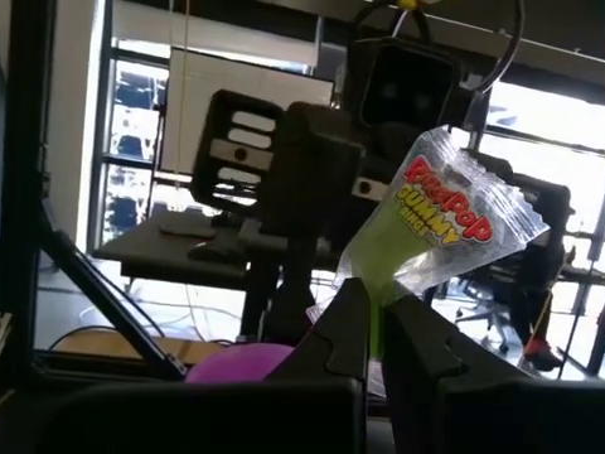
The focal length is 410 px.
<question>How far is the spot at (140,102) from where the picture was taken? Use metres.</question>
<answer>~3.37 metres</answer>
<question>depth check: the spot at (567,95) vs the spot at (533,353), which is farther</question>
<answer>the spot at (567,95)</answer>
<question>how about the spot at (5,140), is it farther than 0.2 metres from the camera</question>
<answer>yes</answer>
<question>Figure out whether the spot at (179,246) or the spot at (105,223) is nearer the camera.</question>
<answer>the spot at (179,246)</answer>
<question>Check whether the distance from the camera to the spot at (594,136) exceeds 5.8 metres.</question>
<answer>no</answer>
